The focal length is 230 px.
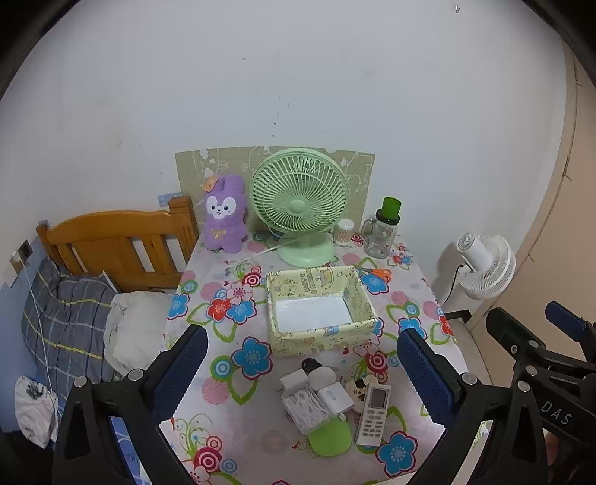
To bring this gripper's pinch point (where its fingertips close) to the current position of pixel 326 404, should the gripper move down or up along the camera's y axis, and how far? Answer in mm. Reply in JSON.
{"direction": "down", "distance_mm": 213}

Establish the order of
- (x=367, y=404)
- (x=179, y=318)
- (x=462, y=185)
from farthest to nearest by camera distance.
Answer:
1. (x=462, y=185)
2. (x=179, y=318)
3. (x=367, y=404)

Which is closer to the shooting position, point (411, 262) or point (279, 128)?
point (279, 128)

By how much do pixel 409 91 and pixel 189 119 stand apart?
2.058 feet

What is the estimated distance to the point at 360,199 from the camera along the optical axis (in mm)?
711

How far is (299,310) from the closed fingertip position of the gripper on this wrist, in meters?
0.392

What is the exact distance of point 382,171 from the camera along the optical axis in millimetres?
646

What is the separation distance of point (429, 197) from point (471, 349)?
46.91 inches

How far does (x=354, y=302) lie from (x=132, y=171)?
767 mm

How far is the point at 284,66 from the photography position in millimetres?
425

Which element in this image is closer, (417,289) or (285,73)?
(285,73)

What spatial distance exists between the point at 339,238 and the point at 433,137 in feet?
1.528

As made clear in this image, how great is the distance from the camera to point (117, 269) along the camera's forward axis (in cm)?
76.3

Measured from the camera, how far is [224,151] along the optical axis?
57.1 centimetres

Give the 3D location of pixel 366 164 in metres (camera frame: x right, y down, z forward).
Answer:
(0.198, -0.292, 0.632)

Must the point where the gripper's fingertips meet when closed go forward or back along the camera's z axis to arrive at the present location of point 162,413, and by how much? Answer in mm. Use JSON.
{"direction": "back", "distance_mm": 71}

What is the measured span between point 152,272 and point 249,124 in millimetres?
696

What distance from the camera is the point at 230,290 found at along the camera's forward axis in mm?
558

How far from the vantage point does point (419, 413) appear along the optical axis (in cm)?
33.7

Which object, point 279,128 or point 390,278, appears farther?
point 390,278

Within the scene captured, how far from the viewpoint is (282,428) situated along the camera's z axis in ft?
1.064

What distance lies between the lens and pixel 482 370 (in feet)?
3.413

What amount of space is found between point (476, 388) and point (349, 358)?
1.361ft

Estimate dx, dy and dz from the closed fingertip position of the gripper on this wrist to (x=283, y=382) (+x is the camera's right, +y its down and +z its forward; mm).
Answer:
(-31, 177, 230)

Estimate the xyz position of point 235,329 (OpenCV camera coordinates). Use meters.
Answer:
(-0.144, 0.150, 0.475)

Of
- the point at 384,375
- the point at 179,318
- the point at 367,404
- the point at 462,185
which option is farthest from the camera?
the point at 462,185

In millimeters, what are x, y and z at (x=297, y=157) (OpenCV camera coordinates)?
(-8, -200, 412)
